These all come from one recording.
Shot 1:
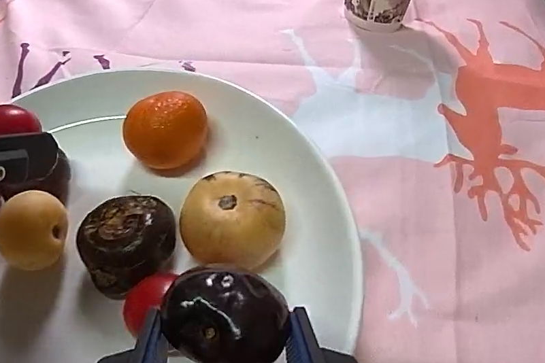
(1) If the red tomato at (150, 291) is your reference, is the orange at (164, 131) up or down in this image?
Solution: up
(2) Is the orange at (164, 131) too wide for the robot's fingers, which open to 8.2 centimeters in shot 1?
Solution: no
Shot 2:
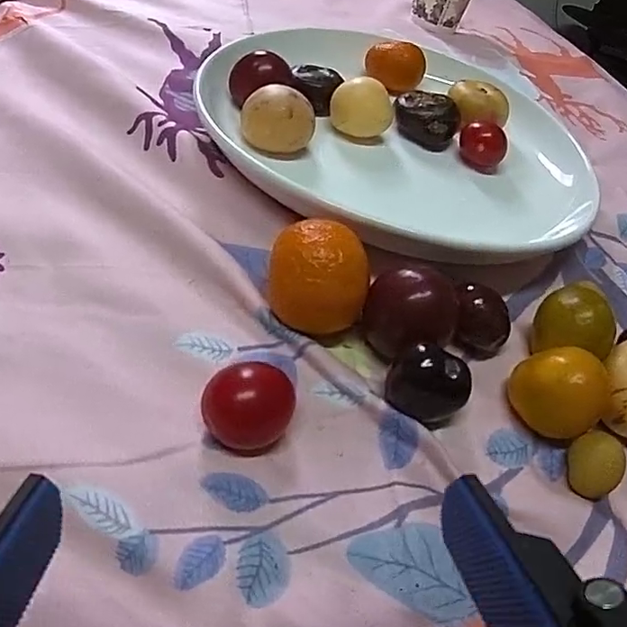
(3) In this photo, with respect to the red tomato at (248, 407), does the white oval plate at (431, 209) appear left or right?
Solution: right
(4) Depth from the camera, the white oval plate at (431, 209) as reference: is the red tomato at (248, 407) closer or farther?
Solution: closer
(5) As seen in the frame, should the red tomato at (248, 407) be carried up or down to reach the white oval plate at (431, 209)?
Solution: up
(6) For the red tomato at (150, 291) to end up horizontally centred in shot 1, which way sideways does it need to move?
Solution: right
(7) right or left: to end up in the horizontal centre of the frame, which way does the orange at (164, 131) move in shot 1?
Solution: right
